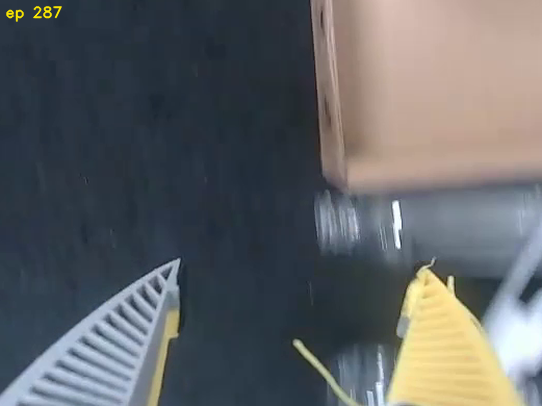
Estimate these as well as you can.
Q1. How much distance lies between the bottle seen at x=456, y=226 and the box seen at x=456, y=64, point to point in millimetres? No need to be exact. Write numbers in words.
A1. Sixty-nine millimetres.

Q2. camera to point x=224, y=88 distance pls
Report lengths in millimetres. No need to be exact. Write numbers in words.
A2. Two hundred six millimetres.

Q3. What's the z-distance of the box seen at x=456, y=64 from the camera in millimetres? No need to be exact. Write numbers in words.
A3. Two hundred nine millimetres.

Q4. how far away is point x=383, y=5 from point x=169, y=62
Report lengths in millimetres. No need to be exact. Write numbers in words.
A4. Ninety-four millimetres.

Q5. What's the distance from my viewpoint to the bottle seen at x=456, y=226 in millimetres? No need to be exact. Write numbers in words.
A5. Two hundred fifteen millimetres.

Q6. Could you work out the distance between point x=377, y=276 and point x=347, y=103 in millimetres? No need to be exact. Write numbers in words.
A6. Seventy-eight millimetres.

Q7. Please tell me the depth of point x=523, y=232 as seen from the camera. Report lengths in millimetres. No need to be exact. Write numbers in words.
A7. Two hundred sixteen millimetres.

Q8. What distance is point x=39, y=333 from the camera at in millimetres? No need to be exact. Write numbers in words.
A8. Two hundred fifteen millimetres.

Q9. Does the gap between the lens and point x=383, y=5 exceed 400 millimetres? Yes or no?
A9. No.

